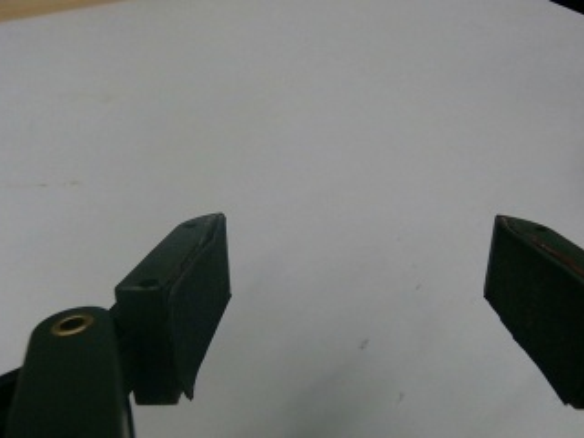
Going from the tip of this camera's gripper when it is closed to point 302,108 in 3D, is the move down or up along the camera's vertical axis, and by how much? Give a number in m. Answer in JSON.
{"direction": "up", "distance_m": 0.074}

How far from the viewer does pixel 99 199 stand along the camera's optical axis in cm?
18.9

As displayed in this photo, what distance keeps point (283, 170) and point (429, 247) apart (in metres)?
0.08

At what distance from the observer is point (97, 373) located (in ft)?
0.19

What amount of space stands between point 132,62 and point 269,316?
0.20 metres

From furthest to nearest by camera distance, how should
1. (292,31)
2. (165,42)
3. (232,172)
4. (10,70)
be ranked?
(292,31), (165,42), (10,70), (232,172)

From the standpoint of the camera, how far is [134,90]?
9.61 inches

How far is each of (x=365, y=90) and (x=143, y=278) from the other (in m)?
0.22

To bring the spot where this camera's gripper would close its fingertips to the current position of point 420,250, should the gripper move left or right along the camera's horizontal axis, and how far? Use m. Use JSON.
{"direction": "right", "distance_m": 0.041}

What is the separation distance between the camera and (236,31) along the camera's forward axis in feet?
0.98

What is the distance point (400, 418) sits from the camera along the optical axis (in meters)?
0.13

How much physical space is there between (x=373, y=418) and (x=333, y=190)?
105 mm

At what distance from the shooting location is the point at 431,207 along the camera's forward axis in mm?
194

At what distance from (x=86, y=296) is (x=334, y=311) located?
9.6cm

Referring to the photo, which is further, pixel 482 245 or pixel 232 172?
pixel 232 172

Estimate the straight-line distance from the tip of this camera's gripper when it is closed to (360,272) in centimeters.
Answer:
5.9

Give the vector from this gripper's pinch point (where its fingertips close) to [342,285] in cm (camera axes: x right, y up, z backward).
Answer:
(0.4, -2.0, -5.2)

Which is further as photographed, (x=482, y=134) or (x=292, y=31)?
(x=292, y=31)

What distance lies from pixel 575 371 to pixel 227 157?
0.578 ft

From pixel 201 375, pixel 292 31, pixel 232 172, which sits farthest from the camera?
pixel 292 31

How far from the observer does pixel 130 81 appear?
0.821ft

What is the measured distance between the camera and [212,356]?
14.4 centimetres

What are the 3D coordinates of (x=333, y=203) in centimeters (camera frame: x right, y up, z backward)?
(2.0, 0.8, -19.3)

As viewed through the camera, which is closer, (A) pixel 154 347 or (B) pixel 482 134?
(A) pixel 154 347

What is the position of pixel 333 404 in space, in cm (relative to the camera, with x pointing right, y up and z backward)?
(1.4, -6.4, -13.5)

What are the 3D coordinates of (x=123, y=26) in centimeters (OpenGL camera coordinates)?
(-12.2, 14.0, -29.4)

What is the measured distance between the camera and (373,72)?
272mm
